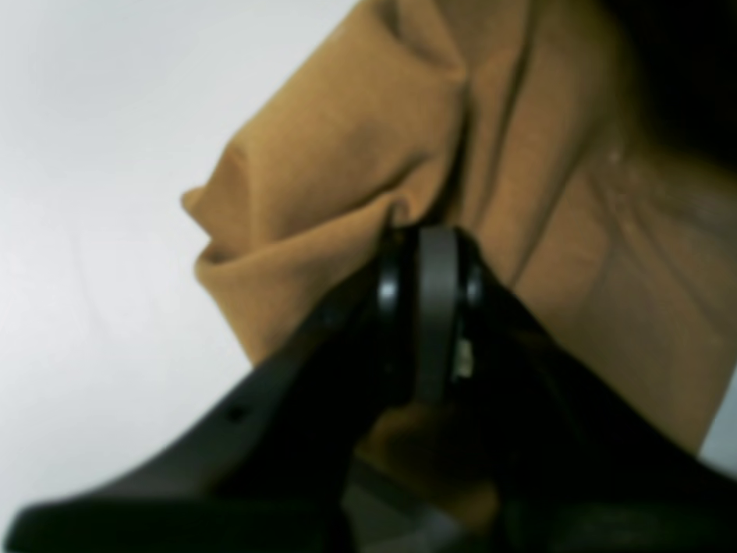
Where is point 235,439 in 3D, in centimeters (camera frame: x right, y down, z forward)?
(-1.8, 2.2, 6.0)

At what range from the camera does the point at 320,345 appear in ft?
0.268

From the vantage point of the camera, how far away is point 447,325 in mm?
92

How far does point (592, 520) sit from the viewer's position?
0.038 metres

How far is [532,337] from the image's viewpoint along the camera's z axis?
0.078 m

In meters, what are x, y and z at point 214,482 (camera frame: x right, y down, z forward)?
(-0.018, 0.025, 0.053)

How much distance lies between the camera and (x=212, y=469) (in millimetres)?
55

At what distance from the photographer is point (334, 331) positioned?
0.086 metres

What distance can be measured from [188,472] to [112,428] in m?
0.087

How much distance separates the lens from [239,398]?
69mm

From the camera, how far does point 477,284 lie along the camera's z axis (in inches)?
3.64
